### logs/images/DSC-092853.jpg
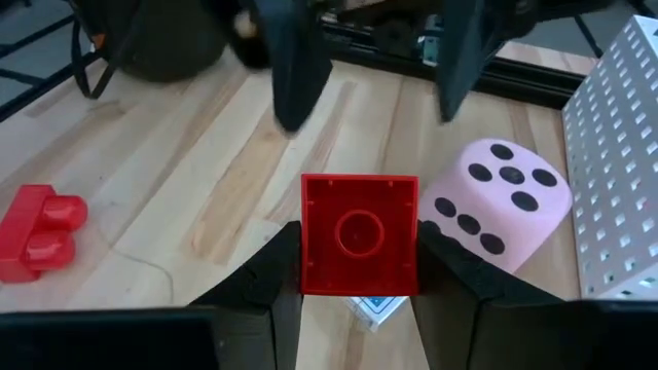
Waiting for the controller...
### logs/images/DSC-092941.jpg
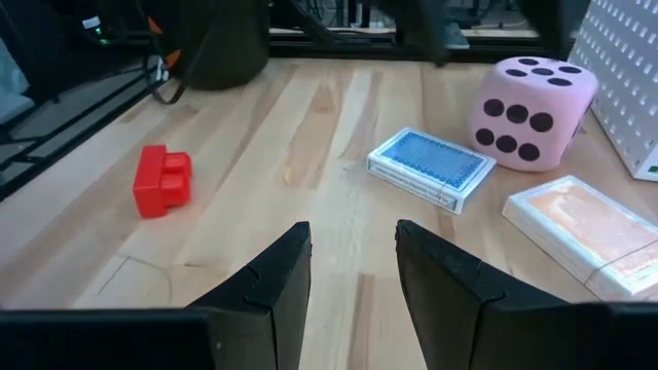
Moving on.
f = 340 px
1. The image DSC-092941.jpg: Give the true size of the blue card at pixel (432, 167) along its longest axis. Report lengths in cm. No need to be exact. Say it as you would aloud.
nine centimetres
